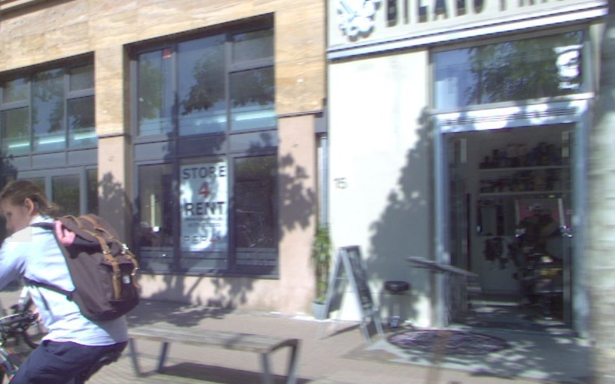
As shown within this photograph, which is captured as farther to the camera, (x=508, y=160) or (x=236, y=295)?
(x=508, y=160)

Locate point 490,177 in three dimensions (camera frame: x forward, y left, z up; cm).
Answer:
(1289, -366, 26)

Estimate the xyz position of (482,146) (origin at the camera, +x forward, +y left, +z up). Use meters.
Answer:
(13.09, -3.54, 0.88)

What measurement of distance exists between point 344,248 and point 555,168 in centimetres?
530

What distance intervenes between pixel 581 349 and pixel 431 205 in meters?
2.49

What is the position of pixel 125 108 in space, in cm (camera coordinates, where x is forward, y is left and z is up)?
(1099, 341, 150)

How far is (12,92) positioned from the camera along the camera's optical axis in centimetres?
1306

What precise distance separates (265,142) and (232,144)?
62 cm

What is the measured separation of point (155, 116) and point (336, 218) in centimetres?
469

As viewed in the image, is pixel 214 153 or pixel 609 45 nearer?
pixel 609 45

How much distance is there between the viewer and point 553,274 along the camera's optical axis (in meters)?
9.74

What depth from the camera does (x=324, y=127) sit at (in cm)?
942

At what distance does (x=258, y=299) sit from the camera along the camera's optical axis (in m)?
9.83

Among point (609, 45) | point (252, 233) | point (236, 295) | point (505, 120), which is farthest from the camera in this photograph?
point (252, 233)

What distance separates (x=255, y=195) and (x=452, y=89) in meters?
11.0

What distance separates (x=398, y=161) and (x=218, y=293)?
3.73m

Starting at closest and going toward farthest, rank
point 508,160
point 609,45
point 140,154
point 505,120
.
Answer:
point 609,45
point 505,120
point 140,154
point 508,160

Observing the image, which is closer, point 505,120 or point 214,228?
point 505,120

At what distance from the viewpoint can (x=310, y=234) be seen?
939cm

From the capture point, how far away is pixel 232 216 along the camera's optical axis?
10.1m

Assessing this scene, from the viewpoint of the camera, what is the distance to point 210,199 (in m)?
10.5

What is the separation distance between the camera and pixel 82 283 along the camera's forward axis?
8.21 ft

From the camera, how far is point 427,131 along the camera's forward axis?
28.5ft
